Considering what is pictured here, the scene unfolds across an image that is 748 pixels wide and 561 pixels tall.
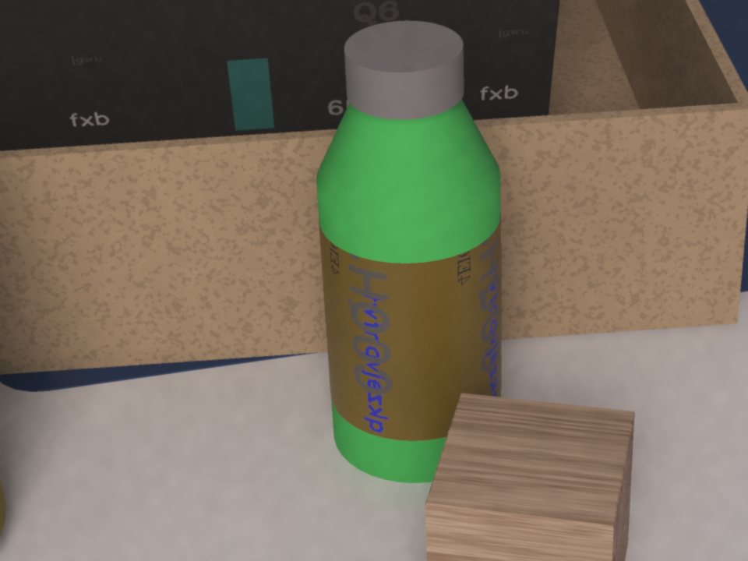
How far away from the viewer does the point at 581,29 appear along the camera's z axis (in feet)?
2.351

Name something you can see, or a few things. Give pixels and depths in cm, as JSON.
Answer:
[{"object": "block", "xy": [531, 483], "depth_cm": 41.3}]

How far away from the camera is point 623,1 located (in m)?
0.674

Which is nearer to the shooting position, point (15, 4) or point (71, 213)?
point (71, 213)

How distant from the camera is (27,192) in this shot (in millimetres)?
500

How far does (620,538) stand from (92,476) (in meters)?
0.155

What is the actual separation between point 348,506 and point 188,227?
0.317 ft

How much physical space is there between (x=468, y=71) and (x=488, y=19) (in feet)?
0.085

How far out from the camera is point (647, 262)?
52.6cm

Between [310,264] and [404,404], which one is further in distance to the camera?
[310,264]

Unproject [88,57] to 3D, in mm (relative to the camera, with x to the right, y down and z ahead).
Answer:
(-96, -75, 582)

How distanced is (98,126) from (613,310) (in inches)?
7.76

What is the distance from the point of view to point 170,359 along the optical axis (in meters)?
0.535

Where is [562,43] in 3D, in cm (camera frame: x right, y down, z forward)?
(7.7, -9.6, 70.6)

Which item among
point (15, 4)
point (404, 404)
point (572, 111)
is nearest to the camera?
point (404, 404)

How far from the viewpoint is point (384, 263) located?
0.445 metres

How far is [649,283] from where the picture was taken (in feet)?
1.740

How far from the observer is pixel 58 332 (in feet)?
1.729
